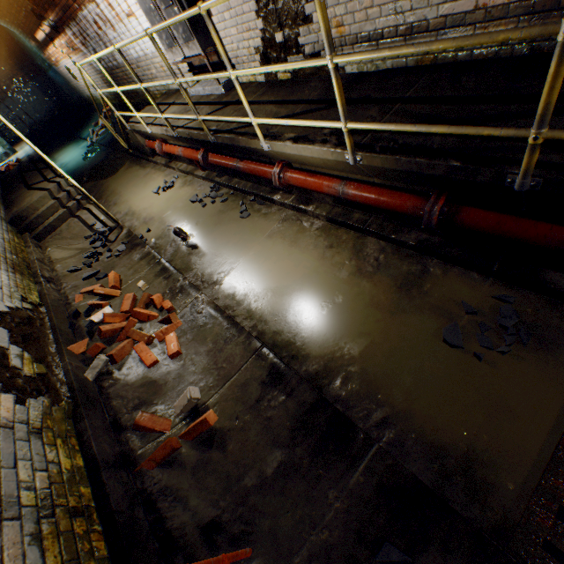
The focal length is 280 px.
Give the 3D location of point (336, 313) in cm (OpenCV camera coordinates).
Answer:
(53, 31, 276)

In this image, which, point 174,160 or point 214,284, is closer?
point 214,284

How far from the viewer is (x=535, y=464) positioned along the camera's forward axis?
5.49 ft

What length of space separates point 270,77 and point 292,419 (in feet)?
15.6

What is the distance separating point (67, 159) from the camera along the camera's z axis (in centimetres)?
1150

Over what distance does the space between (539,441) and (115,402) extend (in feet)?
10.5

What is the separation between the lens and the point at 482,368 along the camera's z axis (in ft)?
6.71

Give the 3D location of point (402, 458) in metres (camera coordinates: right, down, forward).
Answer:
(0.82, 1.21, 1.93)

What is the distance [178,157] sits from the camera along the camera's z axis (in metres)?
6.14

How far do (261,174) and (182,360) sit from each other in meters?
2.64

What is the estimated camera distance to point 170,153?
633 cm

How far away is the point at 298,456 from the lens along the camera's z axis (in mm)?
2035

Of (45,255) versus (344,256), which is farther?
(45,255)

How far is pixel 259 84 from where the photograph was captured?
14.9 feet

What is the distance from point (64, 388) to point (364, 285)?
2.95 m

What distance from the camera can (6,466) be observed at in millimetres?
1589

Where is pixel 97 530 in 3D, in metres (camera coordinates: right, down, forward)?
(-1.10, 1.48, 1.68)

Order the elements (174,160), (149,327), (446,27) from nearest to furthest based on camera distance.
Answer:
(446,27)
(149,327)
(174,160)

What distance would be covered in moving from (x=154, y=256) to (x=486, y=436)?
14.5ft

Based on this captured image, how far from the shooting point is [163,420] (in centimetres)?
238

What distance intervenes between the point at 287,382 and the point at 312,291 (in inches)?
39.8

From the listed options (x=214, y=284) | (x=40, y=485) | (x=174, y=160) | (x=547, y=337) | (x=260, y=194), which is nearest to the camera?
(x=40, y=485)

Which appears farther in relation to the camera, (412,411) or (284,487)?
(412,411)
